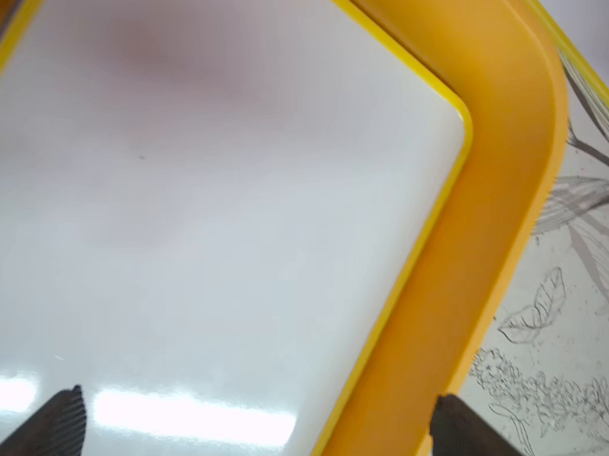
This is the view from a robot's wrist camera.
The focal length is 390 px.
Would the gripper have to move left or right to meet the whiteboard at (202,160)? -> To center on the whiteboard at (202,160), the arm must translate left.
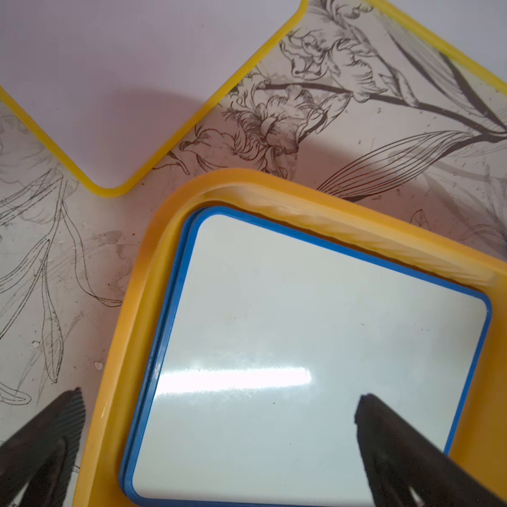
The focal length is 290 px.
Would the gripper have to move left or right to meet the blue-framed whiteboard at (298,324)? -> To center on the blue-framed whiteboard at (298,324), the arm must translate right.
